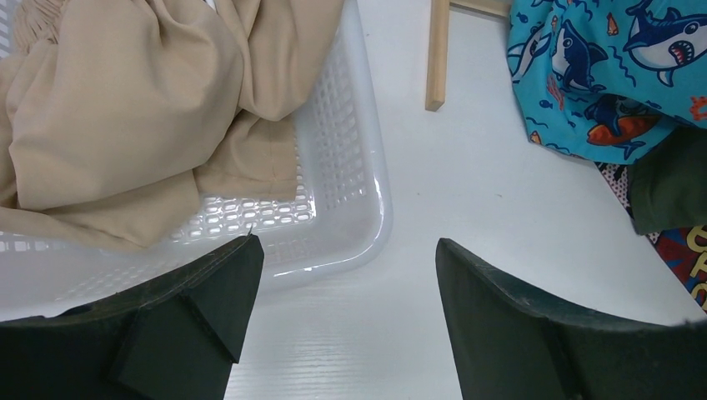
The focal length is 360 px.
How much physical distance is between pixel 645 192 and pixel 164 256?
506mm

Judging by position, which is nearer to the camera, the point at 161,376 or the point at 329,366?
the point at 161,376

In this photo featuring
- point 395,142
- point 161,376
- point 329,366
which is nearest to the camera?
point 161,376

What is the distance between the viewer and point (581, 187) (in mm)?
409

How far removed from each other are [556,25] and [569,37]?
19 millimetres

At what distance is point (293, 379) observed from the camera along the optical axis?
0.315m

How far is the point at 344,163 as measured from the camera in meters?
0.282

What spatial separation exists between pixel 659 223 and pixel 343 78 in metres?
0.386

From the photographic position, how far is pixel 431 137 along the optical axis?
1.240 ft

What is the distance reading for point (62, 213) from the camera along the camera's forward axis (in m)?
0.227

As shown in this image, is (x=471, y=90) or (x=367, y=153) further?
(x=471, y=90)

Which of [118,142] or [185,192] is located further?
[185,192]

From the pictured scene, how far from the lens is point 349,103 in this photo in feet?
0.869

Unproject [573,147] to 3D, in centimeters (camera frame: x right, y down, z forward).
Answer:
(23.4, -6.1, 39.0)

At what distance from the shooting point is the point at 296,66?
0.909ft

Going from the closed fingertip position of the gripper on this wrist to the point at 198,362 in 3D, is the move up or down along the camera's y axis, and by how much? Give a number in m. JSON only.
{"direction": "down", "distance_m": 0.025}

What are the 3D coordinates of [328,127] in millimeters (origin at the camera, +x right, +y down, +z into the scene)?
(-24, -63, 298)

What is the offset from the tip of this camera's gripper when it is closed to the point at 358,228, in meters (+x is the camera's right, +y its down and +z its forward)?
(0.005, 0.001, 0.109)

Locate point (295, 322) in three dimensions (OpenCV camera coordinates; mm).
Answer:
(-56, 106, 323)

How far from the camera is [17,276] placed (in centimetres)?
21.3

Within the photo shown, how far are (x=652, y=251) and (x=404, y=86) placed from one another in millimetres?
348

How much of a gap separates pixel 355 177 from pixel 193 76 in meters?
0.127

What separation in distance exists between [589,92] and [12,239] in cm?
51.0

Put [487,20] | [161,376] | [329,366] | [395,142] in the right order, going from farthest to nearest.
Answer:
1. [487,20]
2. [395,142]
3. [329,366]
4. [161,376]

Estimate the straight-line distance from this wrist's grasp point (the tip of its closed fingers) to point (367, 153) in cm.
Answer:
11.8

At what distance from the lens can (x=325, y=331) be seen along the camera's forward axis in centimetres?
32.7

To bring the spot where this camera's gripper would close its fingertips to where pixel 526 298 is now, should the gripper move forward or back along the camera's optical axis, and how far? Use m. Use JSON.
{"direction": "back", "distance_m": 0.067}
